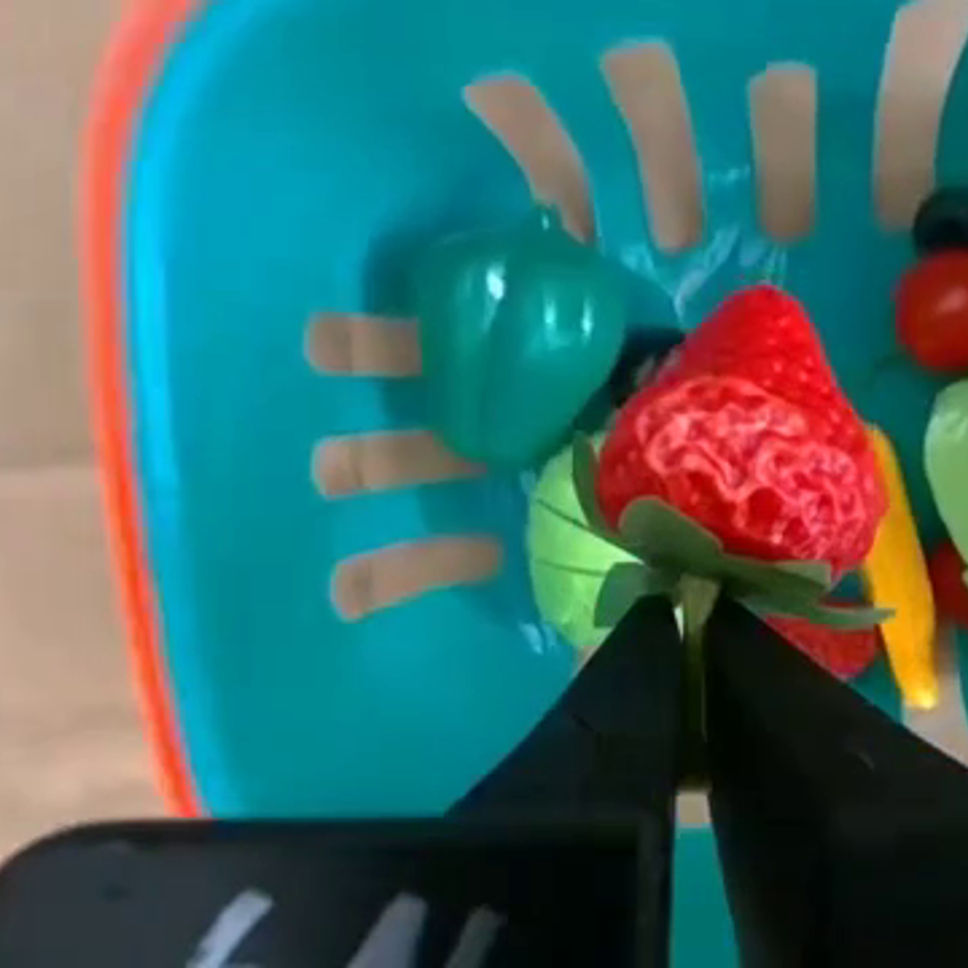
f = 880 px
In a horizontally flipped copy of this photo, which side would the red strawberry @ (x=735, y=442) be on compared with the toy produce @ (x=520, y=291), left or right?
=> Left.
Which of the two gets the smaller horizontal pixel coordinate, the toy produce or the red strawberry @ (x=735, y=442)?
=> The toy produce.
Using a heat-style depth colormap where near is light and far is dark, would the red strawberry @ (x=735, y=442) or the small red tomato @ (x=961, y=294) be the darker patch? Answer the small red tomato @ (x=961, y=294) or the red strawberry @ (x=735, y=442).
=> The small red tomato.
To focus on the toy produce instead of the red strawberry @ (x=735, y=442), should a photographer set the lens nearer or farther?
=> Farther.
